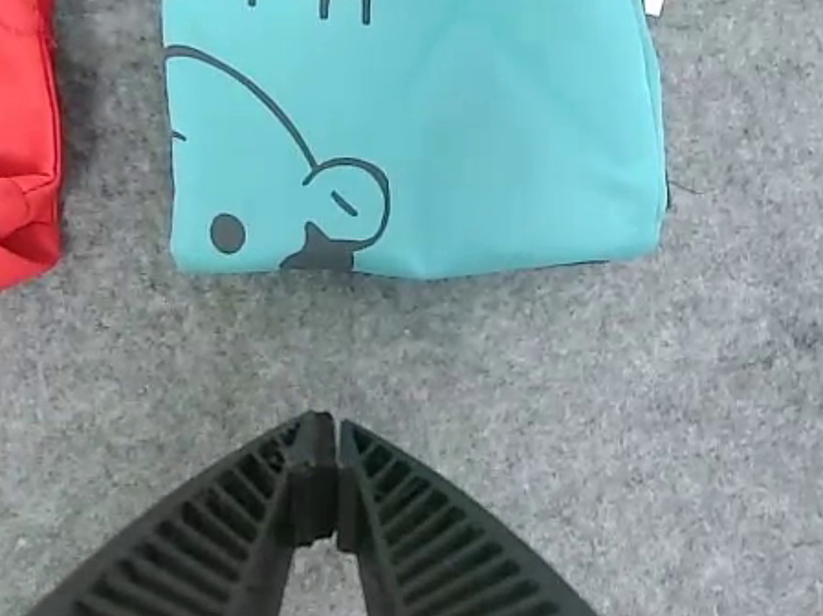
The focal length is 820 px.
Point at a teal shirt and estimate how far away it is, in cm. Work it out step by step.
Location: (411, 66)
Edge pixels: (165, 71), (658, 71)
Size in pixels = 658 - 165 = 493 px
Actual size ≈ 14.1 cm
Distance = focal length × actual size / size in pixels = 820 × 14.1 / 493 = 23.5 cm
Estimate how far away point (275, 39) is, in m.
0.241
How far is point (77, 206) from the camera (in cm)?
26.0
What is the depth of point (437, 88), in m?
0.246
